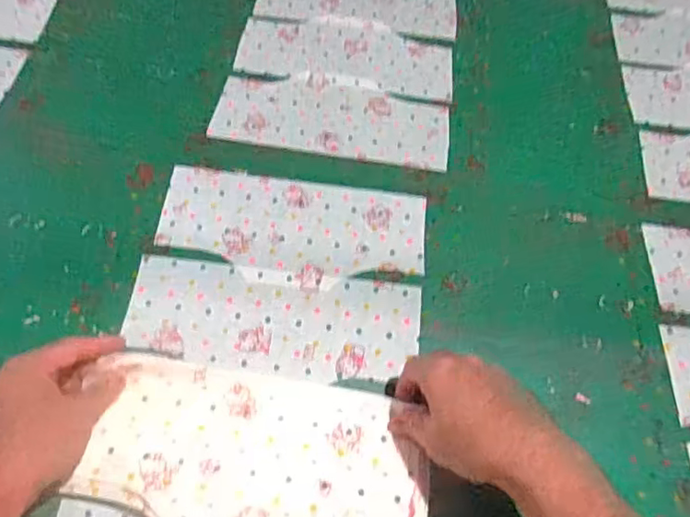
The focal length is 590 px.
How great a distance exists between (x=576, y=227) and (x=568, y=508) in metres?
0.376

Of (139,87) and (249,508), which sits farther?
(139,87)

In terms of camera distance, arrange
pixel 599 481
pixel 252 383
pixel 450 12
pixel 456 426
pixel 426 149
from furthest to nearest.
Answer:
1. pixel 450 12
2. pixel 426 149
3. pixel 252 383
4. pixel 456 426
5. pixel 599 481

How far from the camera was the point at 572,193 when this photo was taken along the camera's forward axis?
2.311ft

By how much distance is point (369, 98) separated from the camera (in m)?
0.753

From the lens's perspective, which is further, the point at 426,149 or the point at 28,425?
the point at 426,149

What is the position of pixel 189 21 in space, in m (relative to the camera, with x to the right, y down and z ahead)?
(-0.214, -0.325, 0.800)

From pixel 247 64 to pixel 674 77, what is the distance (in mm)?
581

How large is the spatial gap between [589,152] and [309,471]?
0.521 metres

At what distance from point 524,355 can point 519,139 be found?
0.293 m

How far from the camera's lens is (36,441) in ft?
1.370

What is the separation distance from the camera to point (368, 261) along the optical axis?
61.8 cm

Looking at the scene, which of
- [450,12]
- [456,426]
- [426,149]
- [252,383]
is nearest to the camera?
[456,426]

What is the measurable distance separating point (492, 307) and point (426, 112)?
27.6 cm

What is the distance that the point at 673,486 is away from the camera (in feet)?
1.732

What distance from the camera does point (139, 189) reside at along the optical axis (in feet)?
2.104

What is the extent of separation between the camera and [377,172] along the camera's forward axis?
0.691 metres

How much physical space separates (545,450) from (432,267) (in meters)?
0.255

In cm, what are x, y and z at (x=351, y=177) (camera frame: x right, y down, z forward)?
(0.7, -9.4, 68.2)

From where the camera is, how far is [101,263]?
58.7 cm

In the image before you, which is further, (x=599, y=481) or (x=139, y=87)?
(x=139, y=87)

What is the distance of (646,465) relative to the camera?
0.538 meters

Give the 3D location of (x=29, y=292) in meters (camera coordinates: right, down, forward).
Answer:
(-0.311, 0.034, 0.563)
